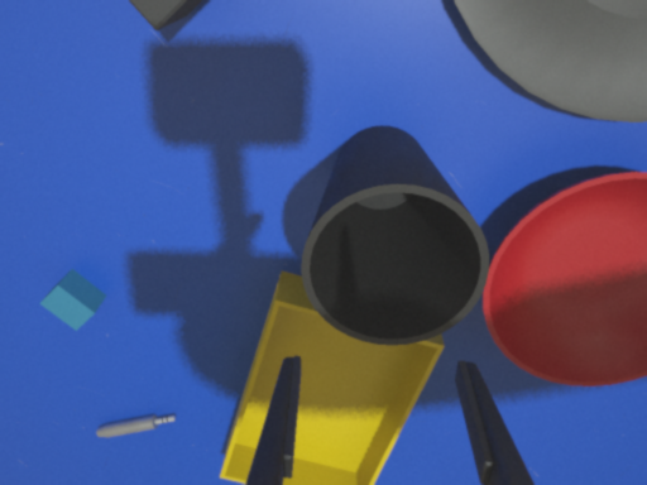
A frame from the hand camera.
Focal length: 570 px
**How far away from the viewer does the bowl at (575, 284) sit? Answer in a sentence.**
The range from the camera to the bowl at (575, 284) is 32.0 centimetres.

**Between the spot at (631, 126) and the cup at (392, 244), how far is it? Answer in a sentence.**
From the cup at (392, 244) to the spot at (631, 126) it is 13.1 centimetres.

**The block at (73, 299) is how far from the camera? Answer in a sentence.**
The camera is separated from the block at (73, 299) by 32.0 centimetres.

**Guess how far the spot at (375, 413) is from the lens. Answer in a sentence.**
In this image, the depth of the spot at (375, 413) is roughly 37.2 centimetres.

**How far back from the lens is the spot at (631, 126)? Answer in a sentence.**
The photo places the spot at (631, 126) at a depth of 28.1 centimetres.

**Where along the depth axis is the cup at (392, 244), counting from the camera? Answer in a sentence.**
Seen from the camera, the cup at (392, 244) lies at a depth of 27.4 centimetres.

**The spot at (111, 81) vs the tray at (334, 394), which is nearer the lens? Answer in a sentence.**
Looking at the spot at (111, 81) and the tray at (334, 394), the camera sits closer to the spot at (111, 81).

**For this image, determine the depth of the spot at (104, 369). Answer in a sentence.**
From the lens, the spot at (104, 369) is about 36.7 centimetres away.

